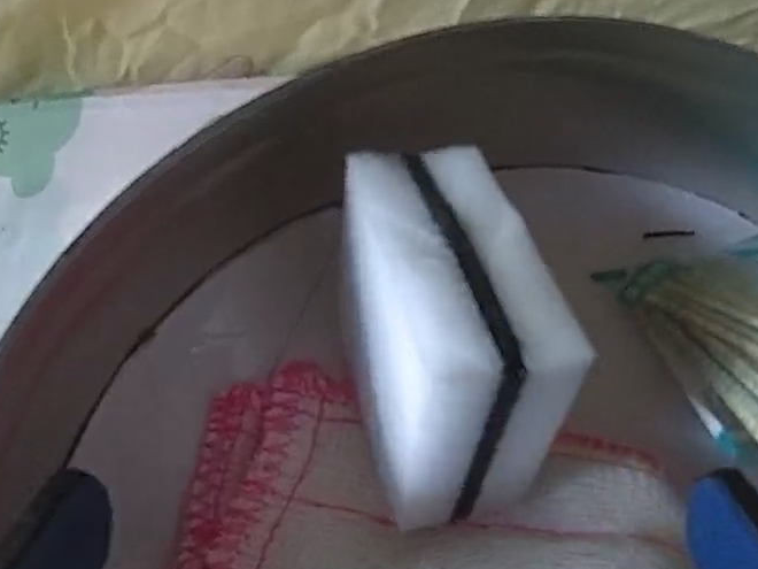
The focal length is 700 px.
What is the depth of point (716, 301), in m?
0.155
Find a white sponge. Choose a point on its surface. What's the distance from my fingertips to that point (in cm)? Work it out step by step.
Where the fingertips would meet: pixel (393, 461), depth ≈ 13.1 cm
White sponge: pixel (470, 351), depth ≈ 10.2 cm
Ahead = object depth - fingertip depth = 10.2 - 13.1 = -2.9 cm
Right of the fingertips ≈ 1.1 cm
Down from the fingertips ≈ -2.4 cm
Total distance = √(ahead² + right² + down²) = √((-2.9)² + 1.1² + (-2.4)²) = 3.9 cm
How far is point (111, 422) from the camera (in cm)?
14.4
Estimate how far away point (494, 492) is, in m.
0.129
